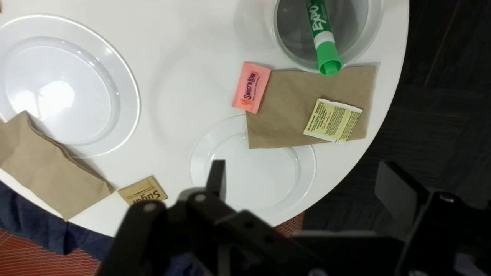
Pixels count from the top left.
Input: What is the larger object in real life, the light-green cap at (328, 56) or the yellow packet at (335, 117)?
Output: yellow packet
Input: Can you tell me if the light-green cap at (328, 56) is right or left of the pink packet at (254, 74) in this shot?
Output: right
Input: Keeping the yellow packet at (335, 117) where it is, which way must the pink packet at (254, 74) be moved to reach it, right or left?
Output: right
